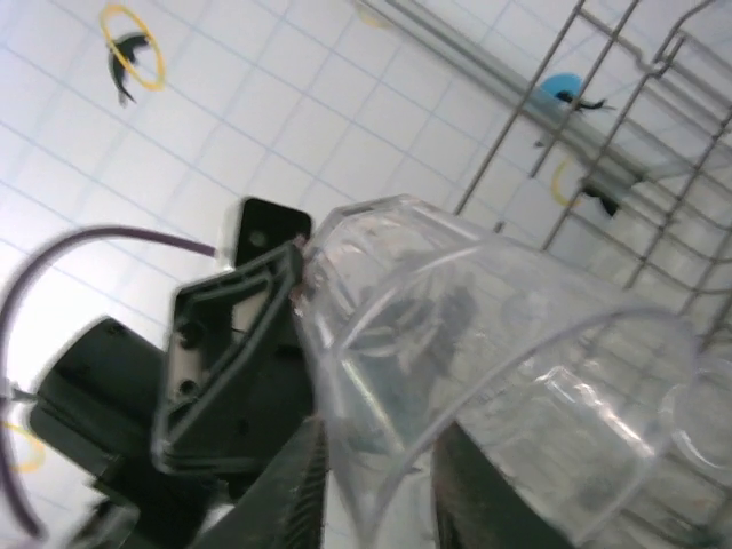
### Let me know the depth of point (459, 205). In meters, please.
0.634 m

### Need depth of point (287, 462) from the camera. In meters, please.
0.071 m

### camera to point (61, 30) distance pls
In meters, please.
0.573 m

